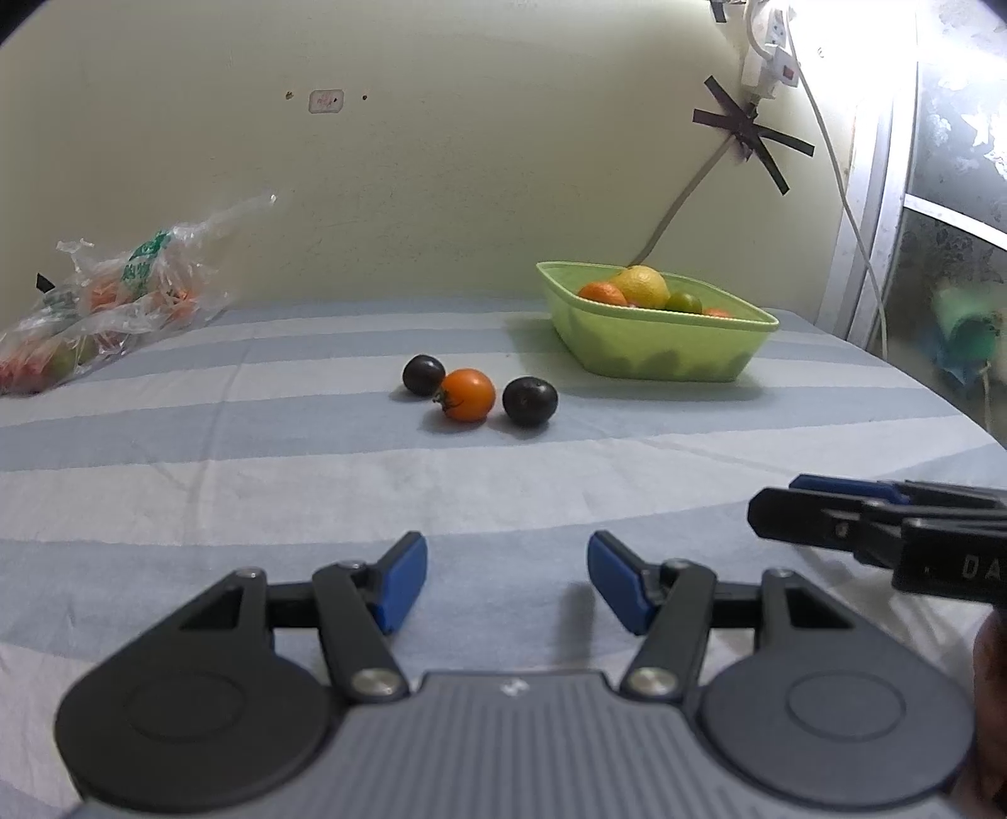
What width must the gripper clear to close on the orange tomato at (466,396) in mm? 30
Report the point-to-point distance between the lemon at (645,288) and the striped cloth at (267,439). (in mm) 284
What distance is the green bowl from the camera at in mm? 299
